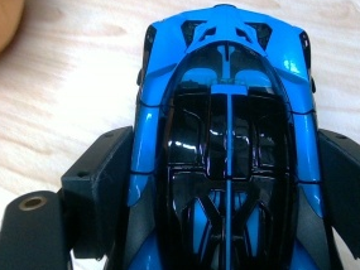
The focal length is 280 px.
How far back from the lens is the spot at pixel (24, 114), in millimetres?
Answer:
174
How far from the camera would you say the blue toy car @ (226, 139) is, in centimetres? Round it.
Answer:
7
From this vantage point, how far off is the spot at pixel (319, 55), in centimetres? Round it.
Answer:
17
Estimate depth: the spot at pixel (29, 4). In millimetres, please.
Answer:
208
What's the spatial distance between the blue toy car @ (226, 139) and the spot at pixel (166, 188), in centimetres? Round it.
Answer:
2
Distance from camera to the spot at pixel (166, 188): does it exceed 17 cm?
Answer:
no
